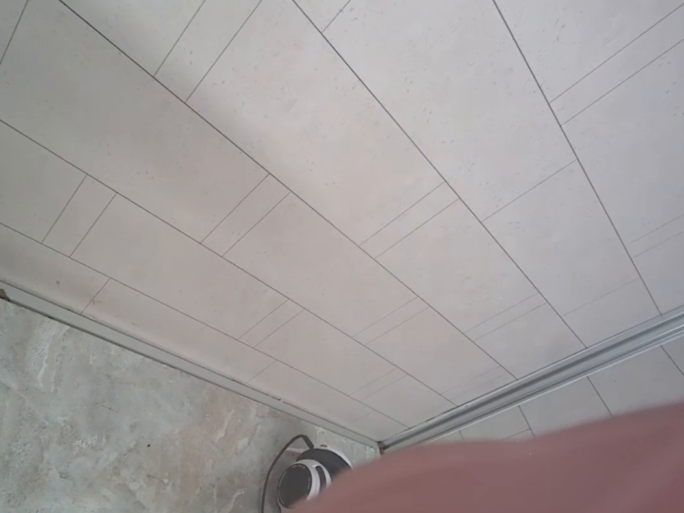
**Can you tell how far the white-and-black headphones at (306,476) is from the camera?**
647 millimetres.

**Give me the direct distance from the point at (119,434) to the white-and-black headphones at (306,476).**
290 millimetres.

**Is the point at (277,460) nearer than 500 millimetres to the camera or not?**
No.

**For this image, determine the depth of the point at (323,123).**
488 millimetres.

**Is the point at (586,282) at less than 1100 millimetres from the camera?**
Yes.

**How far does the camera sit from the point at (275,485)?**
692 millimetres.

